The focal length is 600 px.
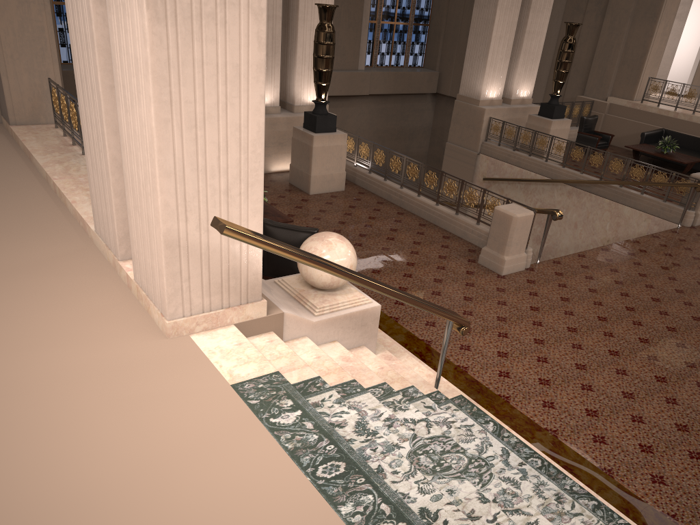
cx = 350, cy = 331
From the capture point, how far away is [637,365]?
620 centimetres

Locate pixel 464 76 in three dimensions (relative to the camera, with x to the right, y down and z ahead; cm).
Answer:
(259, -577, 1364)

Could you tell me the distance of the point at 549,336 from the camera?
655 centimetres

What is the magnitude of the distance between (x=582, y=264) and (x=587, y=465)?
4.38 m

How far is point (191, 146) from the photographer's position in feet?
11.6

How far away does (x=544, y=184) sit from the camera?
12479mm

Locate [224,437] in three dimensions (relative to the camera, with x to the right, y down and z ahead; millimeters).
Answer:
(-676, 572, 3244)

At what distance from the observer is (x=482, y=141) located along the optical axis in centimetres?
1365

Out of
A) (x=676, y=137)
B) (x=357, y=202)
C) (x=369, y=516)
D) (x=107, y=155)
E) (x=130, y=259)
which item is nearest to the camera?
(x=369, y=516)

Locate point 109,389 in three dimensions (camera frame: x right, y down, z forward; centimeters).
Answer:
(-141, 34, 352)

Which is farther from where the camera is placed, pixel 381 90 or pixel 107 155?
pixel 381 90

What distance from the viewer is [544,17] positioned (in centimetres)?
1337

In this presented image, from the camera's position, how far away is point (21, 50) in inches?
300

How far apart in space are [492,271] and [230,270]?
4713mm

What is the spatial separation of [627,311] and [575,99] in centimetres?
1178

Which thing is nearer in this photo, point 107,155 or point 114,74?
point 114,74

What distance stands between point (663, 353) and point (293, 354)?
14.3 ft

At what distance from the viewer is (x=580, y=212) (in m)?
11.9

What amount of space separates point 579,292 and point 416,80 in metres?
14.8

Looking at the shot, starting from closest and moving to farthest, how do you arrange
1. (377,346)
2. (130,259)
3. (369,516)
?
(369,516) → (130,259) → (377,346)

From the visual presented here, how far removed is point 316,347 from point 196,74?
2.08 metres

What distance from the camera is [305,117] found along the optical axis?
388 inches

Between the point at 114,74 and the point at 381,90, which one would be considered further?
the point at 381,90
